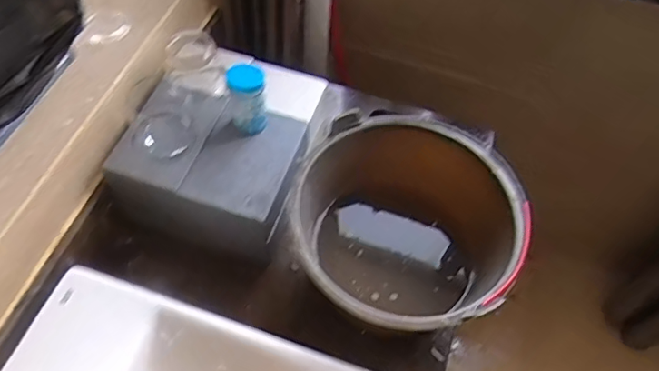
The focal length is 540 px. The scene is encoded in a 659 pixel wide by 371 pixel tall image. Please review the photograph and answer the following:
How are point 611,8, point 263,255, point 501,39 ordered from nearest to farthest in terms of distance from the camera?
point 263,255 → point 611,8 → point 501,39

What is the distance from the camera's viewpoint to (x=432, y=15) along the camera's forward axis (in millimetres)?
1029

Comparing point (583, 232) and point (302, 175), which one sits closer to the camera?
point (302, 175)

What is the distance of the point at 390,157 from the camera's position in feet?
2.494

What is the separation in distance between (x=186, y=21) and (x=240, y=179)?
338 mm

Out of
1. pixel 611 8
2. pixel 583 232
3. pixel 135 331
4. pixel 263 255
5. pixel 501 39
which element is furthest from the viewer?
pixel 583 232

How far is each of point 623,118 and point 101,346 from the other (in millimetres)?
1038

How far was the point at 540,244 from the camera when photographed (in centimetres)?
138.3

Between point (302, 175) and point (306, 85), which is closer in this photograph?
point (302, 175)

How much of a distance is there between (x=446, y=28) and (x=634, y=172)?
0.547 metres

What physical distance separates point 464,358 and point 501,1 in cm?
85.9

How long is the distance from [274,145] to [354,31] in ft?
1.662

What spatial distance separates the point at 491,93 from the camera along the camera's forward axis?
113.9 centimetres

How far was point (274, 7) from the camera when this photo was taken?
3.078ft

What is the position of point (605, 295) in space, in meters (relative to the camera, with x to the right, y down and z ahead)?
(0.730, 0.291, 1.416)

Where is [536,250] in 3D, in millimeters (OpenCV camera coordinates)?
(535, 168, 1390)

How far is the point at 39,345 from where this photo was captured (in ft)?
1.854

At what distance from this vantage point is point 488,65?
108.4cm

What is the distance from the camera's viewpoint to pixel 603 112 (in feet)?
3.603

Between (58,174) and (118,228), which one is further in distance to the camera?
(118,228)

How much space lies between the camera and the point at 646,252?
1325 millimetres

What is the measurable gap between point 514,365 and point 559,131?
1.970 feet

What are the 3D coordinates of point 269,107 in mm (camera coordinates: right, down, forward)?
(-85, -110, 759)
